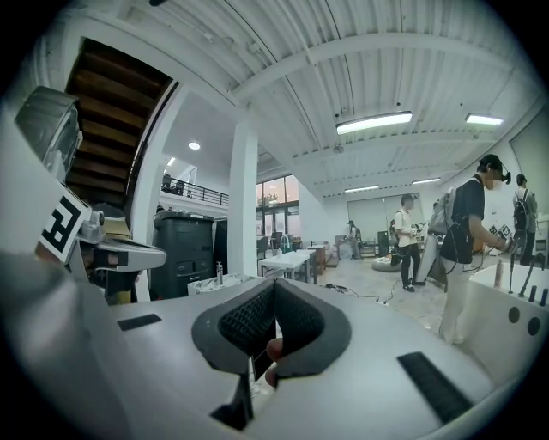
(1) Which is more close to camera, the spot at pixel (255, 205) or the spot at pixel (302, 246)? Tell me briefly.
Solution: That would be the spot at pixel (255, 205).
(2) Is the spot at pixel (360, 177) further back in the scene than the spot at pixel (203, 115)?
Solution: Yes.
(3) How far off is the spot at pixel (360, 177) from the spot at pixel (388, 216) (meters)? Tell me briefly.
Solution: Just about 2.27 m.
(4) I'm trying to figure out if the spot at pixel (388, 216) or the spot at pixel (202, 288) is closer to the camera. Which? Tell me briefly.
Solution: The spot at pixel (202, 288) is nearer.
(5) What's the z-distance of the spot at pixel (320, 173) from the camera (meters)? Tell me briefly.
Solution: Depth: 3.64 m.
